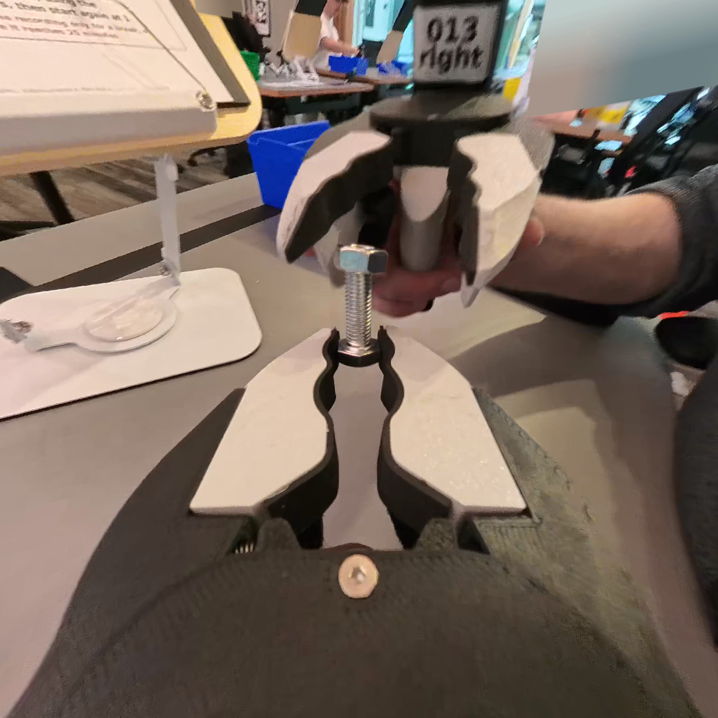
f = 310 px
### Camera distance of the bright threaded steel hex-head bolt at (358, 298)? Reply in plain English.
Relative to the camera, the bright threaded steel hex-head bolt at (358, 298) sits at a depth of 0.110 meters.

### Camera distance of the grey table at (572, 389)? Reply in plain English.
Relative to the camera, the grey table at (572, 389) sits at a depth of 0.298 meters.

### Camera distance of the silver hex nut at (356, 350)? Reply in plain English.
Relative to the camera, the silver hex nut at (356, 350) sits at a depth of 0.119 meters.

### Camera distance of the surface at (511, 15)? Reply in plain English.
Relative to the camera, the surface at (511, 15) sits at a depth of 4.492 meters.

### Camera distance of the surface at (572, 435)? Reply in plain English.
Relative to the camera, the surface at (572, 435) sits at a depth of 0.261 meters.

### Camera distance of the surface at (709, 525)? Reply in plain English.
Relative to the camera, the surface at (709, 525) sits at a depth of 0.191 meters.

